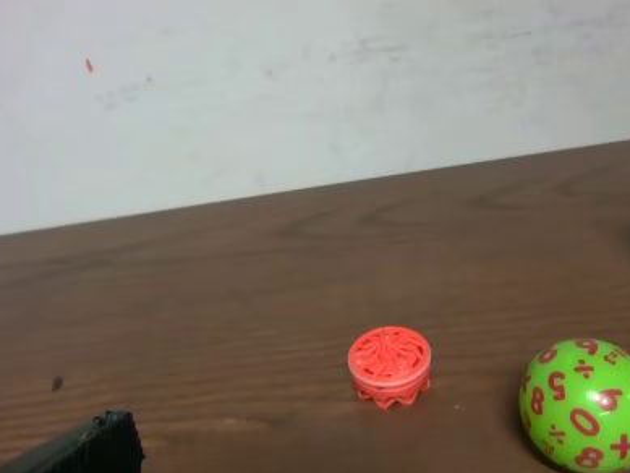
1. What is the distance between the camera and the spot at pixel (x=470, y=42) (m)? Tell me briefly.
0.539m from the camera.
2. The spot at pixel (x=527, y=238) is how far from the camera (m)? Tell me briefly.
It's about 0.445m away.
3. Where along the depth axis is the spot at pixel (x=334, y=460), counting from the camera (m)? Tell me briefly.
Approximately 0.288m.
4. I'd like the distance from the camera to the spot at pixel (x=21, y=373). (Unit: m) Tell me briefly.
That's 0.411m.
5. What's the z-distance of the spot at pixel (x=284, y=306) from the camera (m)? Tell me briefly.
Depth: 0.423m.
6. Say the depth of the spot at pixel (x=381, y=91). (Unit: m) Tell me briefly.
It's roughly 0.562m from the lens.
